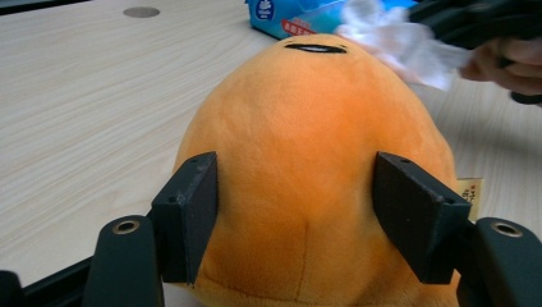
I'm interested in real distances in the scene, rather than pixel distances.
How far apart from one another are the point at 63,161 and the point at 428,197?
0.215 metres

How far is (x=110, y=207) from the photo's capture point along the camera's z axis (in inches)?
6.49

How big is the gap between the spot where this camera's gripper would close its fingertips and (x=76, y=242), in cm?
12.6

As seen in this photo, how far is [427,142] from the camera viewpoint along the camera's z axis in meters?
0.103

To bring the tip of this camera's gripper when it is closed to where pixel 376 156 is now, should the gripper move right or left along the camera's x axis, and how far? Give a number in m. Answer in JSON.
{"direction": "right", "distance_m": 0.027}

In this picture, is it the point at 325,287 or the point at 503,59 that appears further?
the point at 503,59

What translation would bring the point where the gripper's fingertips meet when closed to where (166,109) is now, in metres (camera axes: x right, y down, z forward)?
(-0.099, -0.046, 0.125)

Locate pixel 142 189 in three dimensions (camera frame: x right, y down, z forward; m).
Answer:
(-0.082, 0.023, 0.176)

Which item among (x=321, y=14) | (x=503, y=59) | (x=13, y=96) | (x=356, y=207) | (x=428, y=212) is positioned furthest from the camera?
(x=321, y=14)

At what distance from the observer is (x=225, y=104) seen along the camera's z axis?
0.100m

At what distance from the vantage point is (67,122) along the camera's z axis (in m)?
0.215

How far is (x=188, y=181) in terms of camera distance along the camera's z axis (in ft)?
0.242

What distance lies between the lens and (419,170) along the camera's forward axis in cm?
8.1

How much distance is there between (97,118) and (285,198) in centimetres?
20.2

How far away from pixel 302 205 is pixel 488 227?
0.151 ft

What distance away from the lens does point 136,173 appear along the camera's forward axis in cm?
18.5

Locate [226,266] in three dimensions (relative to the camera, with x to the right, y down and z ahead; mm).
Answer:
(-14, 37, 91)

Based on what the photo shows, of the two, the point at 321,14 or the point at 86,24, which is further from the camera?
the point at 86,24

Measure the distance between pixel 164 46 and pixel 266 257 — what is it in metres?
0.311

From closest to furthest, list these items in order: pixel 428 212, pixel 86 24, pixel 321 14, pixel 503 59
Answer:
pixel 428 212 < pixel 503 59 < pixel 321 14 < pixel 86 24

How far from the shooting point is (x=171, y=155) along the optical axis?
0.200 metres

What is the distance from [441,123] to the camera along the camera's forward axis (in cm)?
26.5

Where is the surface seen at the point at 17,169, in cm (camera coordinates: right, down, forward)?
(-16.4, 1.0, 17.8)

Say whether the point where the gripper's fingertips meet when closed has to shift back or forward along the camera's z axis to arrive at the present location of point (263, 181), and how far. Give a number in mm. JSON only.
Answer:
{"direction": "back", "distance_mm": 26}

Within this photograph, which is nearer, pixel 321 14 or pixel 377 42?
pixel 377 42

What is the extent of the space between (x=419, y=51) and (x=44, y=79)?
1.012ft

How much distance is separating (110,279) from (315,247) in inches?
2.24
